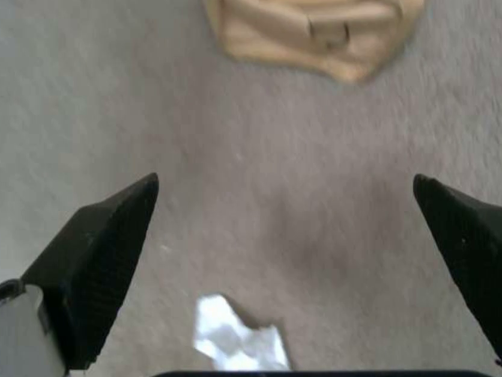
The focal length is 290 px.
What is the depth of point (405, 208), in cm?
23.9
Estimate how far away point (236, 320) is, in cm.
23.4
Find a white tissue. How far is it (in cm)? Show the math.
Pixel: (239, 340)
Edge pixels: (194, 332), (280, 332)
Size in the image = 280 - 194 = 86 px
True size ≈ 6.9 cm
Distance = focal length × true size / size in the image = 290 × 6.9 / 86 = 23.3 cm
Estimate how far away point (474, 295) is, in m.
0.09
